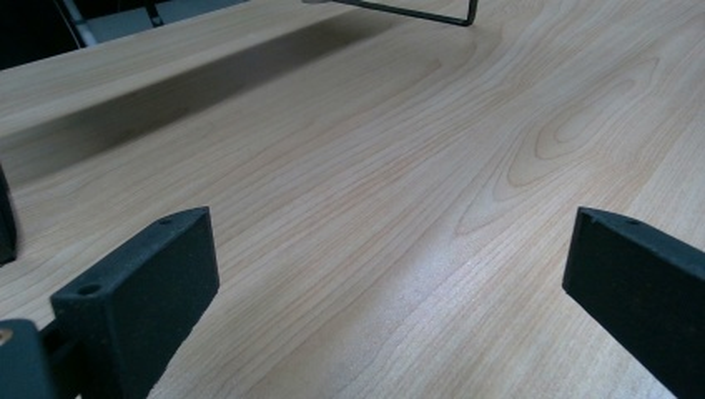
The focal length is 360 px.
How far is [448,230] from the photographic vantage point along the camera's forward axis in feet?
0.316

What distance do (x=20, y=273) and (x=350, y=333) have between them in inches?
3.57

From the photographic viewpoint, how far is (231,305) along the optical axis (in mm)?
84

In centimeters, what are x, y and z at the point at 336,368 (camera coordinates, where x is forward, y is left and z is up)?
(7.1, 0.3, -3.3)

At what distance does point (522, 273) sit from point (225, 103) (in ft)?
0.450

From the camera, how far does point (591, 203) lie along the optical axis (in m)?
0.100

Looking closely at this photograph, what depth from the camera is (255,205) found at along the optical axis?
10.9 centimetres

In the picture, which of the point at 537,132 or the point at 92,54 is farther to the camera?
the point at 92,54

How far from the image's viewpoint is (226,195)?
0.374 feet

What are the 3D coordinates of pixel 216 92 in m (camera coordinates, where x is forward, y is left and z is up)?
(0.170, 0.064, 0.051)

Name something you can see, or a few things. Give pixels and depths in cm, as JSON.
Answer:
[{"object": "wooden table", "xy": [374, 167], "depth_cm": 11.9}]

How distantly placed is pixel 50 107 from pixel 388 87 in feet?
0.527

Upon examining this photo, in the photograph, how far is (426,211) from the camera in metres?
0.102

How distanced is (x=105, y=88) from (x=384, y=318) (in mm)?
187

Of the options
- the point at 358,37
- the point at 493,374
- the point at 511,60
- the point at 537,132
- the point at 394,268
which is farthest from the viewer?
the point at 358,37

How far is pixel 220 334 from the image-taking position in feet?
0.258

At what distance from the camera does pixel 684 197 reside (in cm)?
9.9

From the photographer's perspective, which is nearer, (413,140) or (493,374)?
(493,374)
